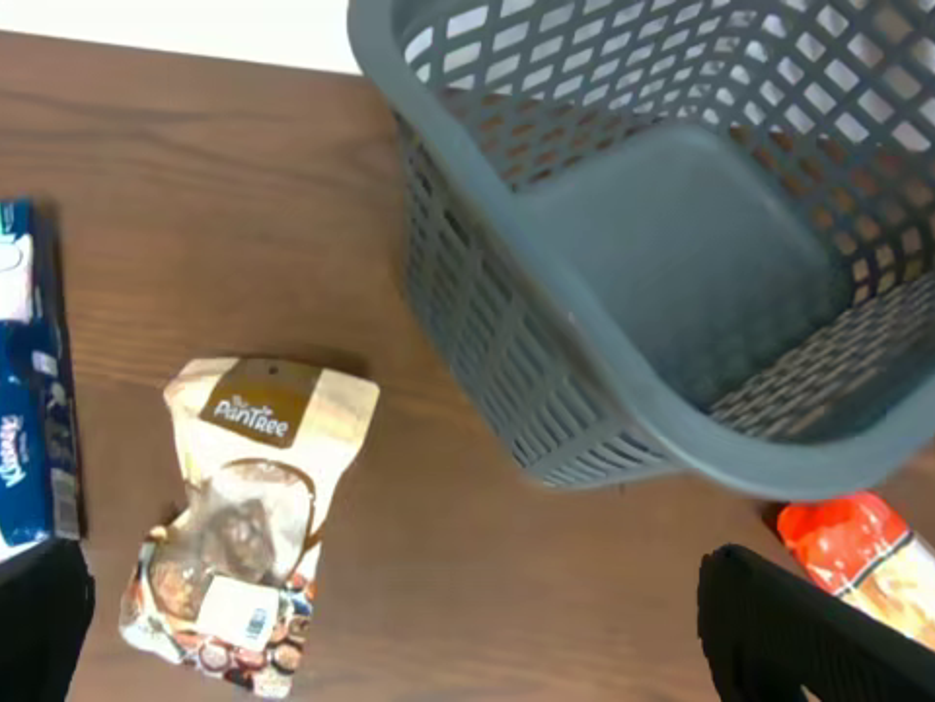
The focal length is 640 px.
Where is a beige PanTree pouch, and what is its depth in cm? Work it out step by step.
Location: (267, 416)
Opposite edges: (192, 665), (280, 362)
Apparent size = √((280 - 192)² + (665 - 362)²) = 316 px
Actual size ≈ 20.7 cm
Distance from the camera = focal length × actual size / apparent size = 640 × 20.7 / 316 = 41.9 cm
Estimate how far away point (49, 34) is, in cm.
62.3
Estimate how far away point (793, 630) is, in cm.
7.3
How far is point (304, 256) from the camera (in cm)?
54.8
